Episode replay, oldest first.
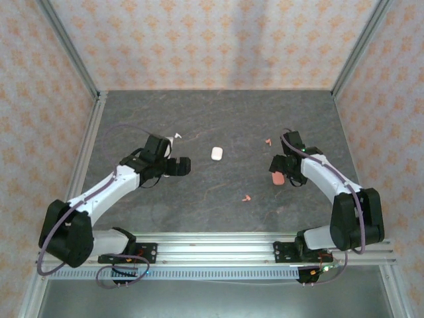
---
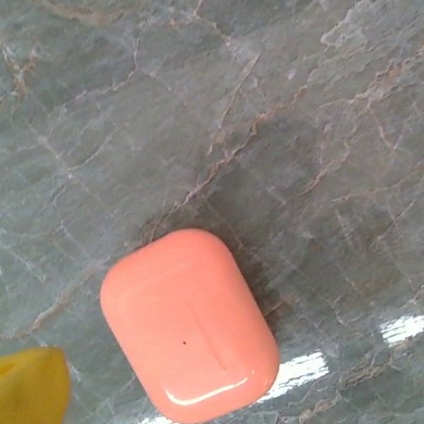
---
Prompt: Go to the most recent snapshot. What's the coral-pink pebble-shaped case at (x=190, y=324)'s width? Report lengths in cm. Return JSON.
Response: {"answer_cm": 4.3}

